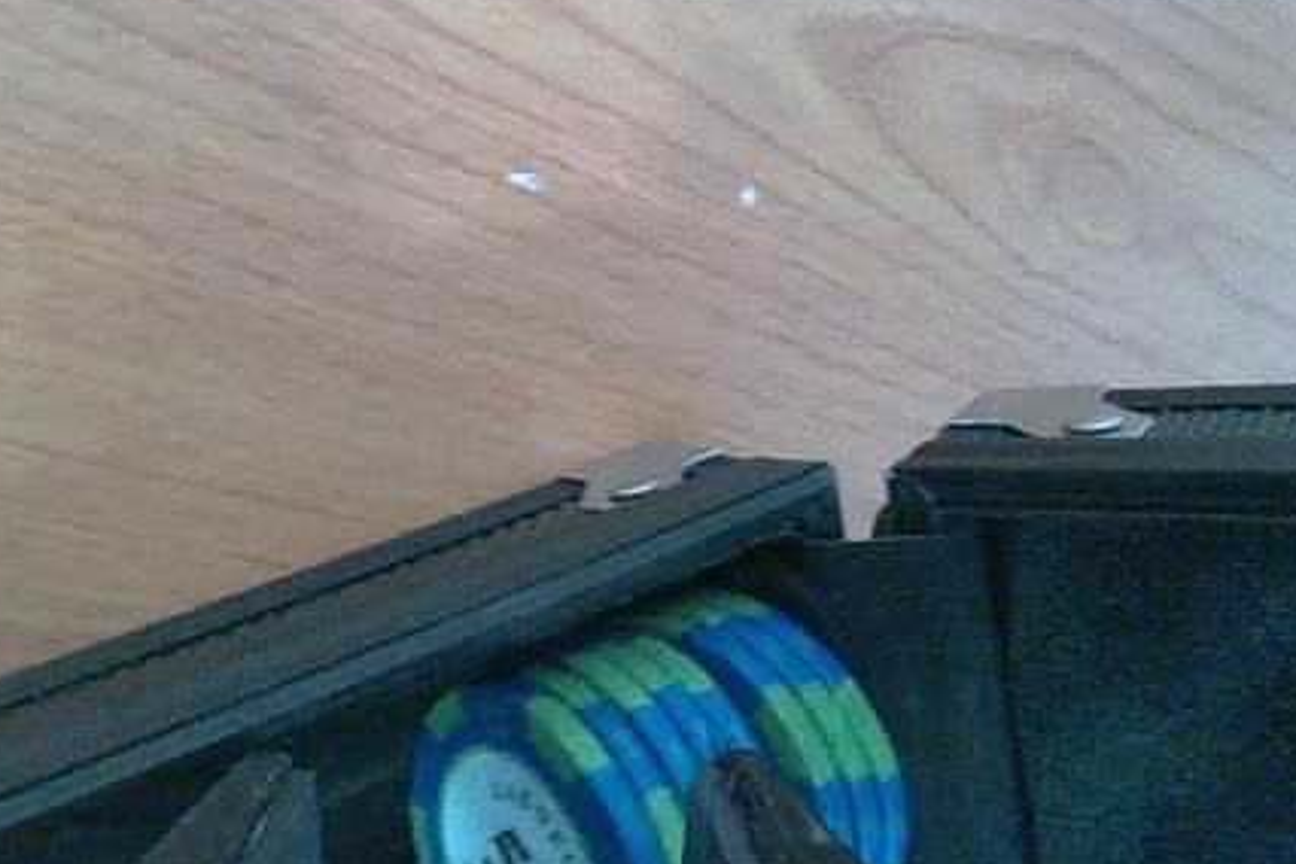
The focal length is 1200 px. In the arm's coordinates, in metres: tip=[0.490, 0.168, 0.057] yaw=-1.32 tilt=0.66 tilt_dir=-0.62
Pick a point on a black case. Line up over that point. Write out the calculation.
Black case: at (1160, 658)
Going straight down, the gripper lands at: (332, 696)
Error right in the image ≈ 0.074 m
Error up in the image ≈ 0.005 m
Image right, in the arm's axes = (cos(yaw), sin(yaw)) = (cos(-1.32), sin(-1.32)) = (0.248, -0.969)
Image up, in the arm's axes = (-sin(yaw), cos(yaw)) = (0.969, 0.248)
Move = error right * image right + error up * image up = 0.074 * (0.248, -0.969) + 0.005 * (0.969, 0.248) = (0.023, -0.070) m
Goal = tip + move = (0.490, 0.168) + (0.023, -0.070) = (0.513, 0.098) m
Distance to move = sqrt(0.023^2 + (-0.070)^2) = 0.074 m
Lined up to begin with (within 0.02 m)? 0.074 >= 0.02, so no
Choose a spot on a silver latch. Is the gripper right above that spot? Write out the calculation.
Silver latch: at (1029, 409)
Going straight down, the gripper lands at: (332, 696)
Error right in the image ≈ 0.072 m
Error up in the image ≈ 0.030 m
Image right, in the arm's axes = (cos(yaw), sin(yaw)) = (cos(-1.32), sin(-1.32)) = (0.248, -0.969)
Image up, in the arm's axes = (-sin(yaw), cos(yaw)) = (0.969, 0.248)
Move = error right * image right + error up * image up = 0.072 * (0.248, -0.969) + 0.030 * (0.969, 0.248) = (0.047, -0.062) m
Goal = tip + move = (0.490, 0.168) + (0.047, -0.062) = (0.537, 0.106) m
Distance to move = sqrt(0.047^2 + (-0.062)^2) = 0.078 m
Lined up (within 0.02 m)? 0.078 >= 0.02, so no
